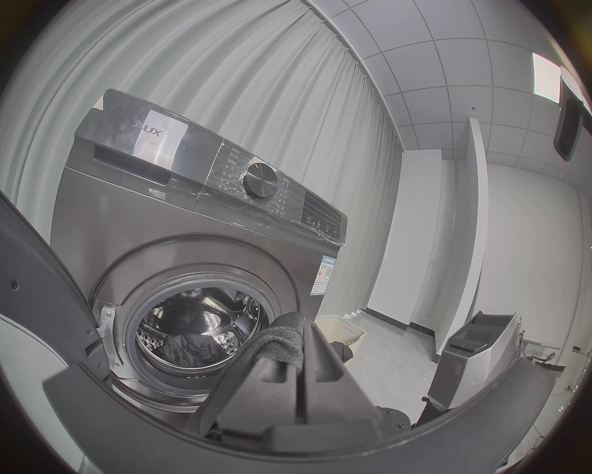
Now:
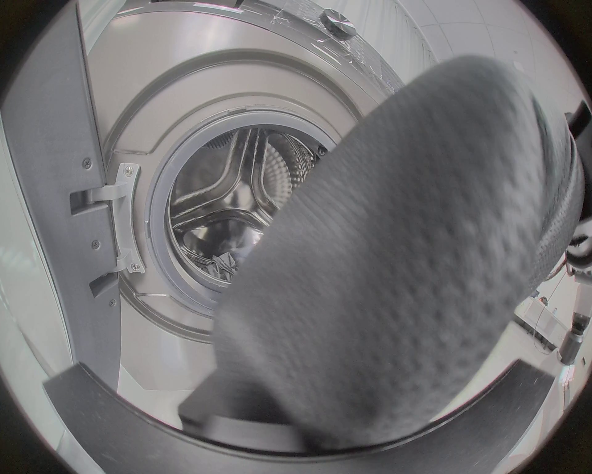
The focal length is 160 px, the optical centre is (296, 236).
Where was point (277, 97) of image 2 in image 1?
[204, 264]
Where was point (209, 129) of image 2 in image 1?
[158, 295]
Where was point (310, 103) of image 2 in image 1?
[231, 263]
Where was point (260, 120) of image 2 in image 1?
[192, 286]
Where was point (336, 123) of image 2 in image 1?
[255, 270]
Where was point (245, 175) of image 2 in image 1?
hidden
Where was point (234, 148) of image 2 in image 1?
hidden
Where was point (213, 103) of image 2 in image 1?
[158, 275]
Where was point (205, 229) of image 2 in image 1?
[162, 308]
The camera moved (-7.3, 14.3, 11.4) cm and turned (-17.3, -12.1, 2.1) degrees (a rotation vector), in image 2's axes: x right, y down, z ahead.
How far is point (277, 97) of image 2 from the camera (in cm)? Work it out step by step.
Same point in image 1: (204, 264)
Lens distortion: too large to triangulate
Depth by eye ≈ 15.5 cm
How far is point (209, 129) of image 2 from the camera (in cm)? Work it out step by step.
Same point in image 1: (158, 295)
Lens distortion: too large to triangulate
Depth by eye ≈ 13.5 cm
